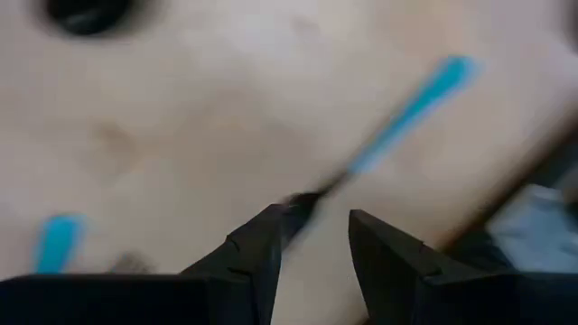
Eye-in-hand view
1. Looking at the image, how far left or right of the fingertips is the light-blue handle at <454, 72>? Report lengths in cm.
It's 10.4 cm to the right.
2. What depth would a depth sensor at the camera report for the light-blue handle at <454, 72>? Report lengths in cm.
About 20.4 cm from the camera.
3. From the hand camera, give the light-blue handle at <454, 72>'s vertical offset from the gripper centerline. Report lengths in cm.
The light-blue handle at <454, 72> is 4.5 cm up.
